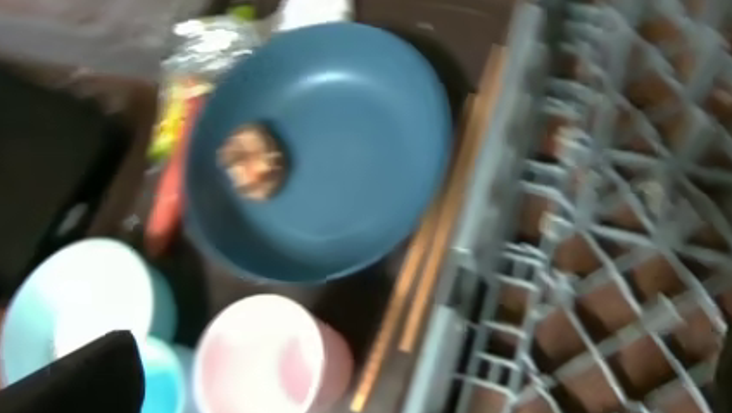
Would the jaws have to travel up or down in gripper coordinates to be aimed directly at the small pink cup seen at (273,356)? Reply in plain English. To aim directly at the small pink cup seen at (273,356), the end effector must shift, in its own frame, down.
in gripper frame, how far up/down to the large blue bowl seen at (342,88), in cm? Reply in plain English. In the tool frame, the vertical correction needed to align with the large blue bowl seen at (342,88) is 5.9 centimetres down.
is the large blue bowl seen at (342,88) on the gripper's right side no
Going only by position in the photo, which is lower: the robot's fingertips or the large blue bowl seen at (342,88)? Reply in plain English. The robot's fingertips are lower in the photo.
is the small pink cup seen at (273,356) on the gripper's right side no
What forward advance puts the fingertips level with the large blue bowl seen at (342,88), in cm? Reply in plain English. To be level with the large blue bowl seen at (342,88), the gripper must still advance 37.2 centimetres.
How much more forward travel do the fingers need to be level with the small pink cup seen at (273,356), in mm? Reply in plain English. Along where the gripper points, the separation between its tips and the small pink cup seen at (273,356) is 172 millimetres.
